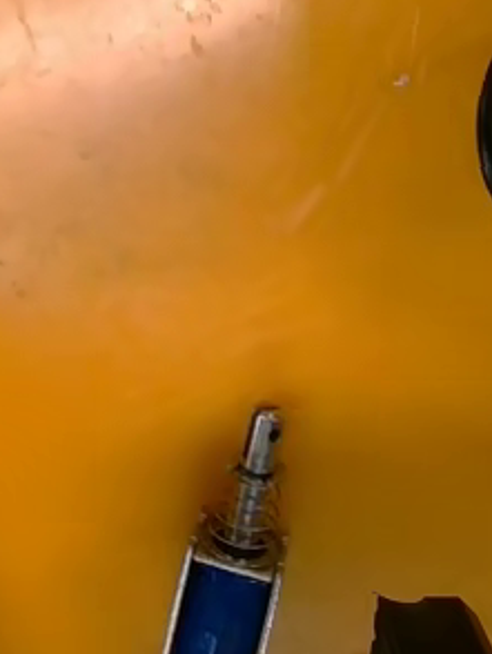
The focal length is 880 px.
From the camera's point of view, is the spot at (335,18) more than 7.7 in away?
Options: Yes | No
No
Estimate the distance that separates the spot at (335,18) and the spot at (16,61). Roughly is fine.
2 in
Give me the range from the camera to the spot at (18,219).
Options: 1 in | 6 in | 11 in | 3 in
6 in
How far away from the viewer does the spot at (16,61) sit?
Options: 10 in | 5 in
5 in
